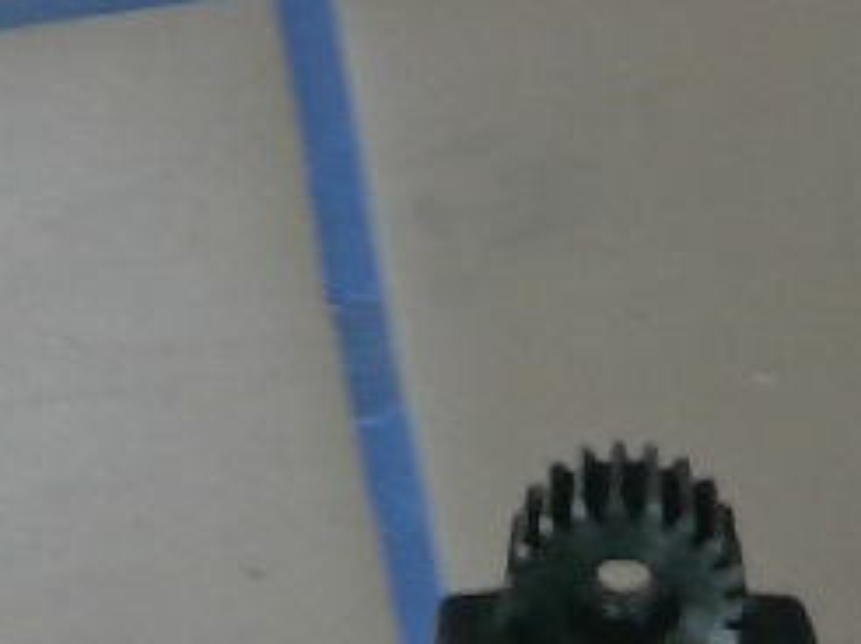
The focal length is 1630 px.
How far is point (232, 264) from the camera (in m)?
0.287
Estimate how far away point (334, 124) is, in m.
0.281
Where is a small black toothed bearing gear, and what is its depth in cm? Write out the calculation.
Location: (624, 586)
Edge pixels: (507, 565), (744, 585)
Size in pixels = √((744 - 507)² + (585 - 565)²) = 238 px
Real size ≈ 2.1 cm
Depth = focal length × real size / size in pixels = 1630 × 2.1 / 238 = 14.4 cm
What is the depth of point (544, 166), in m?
0.282
